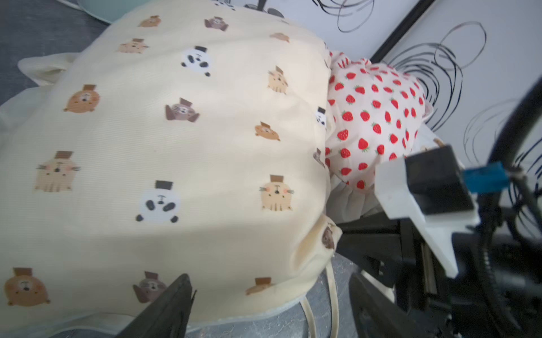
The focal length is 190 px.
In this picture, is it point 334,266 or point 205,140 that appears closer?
point 205,140

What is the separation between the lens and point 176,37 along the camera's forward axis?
201 millimetres

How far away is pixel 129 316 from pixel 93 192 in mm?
96

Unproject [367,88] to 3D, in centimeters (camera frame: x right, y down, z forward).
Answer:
(16.8, -13.3, 32.4)

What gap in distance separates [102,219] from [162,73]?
124mm

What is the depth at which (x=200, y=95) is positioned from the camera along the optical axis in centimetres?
17.2

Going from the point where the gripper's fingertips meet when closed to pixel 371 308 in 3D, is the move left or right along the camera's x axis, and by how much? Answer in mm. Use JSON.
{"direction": "right", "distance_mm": 39}

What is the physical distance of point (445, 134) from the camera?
1.994 ft

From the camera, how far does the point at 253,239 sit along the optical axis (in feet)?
0.47

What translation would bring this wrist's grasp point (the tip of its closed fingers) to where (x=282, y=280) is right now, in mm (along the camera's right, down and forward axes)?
(11, 31, 55)

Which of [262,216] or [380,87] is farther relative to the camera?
[380,87]

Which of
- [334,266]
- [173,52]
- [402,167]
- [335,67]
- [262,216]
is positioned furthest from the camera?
[335,67]

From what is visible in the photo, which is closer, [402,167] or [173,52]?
[402,167]

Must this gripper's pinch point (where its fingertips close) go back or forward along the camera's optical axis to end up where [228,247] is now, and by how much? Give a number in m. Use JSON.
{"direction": "forward", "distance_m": 0.045}

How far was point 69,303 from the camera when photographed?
134 millimetres

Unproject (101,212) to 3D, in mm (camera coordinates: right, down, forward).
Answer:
(-113, 26, 127)

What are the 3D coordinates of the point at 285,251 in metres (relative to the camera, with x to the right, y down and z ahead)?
(0.013, 0.060, 0.149)

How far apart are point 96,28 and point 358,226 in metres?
0.53

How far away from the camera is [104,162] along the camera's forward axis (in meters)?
0.14

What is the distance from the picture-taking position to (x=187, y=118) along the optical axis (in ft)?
0.53

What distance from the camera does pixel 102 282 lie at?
13.1 centimetres

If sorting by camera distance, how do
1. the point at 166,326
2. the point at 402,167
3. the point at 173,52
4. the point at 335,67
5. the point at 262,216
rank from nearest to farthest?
the point at 166,326
the point at 402,167
the point at 262,216
the point at 173,52
the point at 335,67

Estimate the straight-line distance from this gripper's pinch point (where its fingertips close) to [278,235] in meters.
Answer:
0.05

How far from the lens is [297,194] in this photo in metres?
0.17

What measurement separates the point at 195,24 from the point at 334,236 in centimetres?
26.6

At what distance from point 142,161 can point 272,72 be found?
0.502 ft

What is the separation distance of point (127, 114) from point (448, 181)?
22.1cm
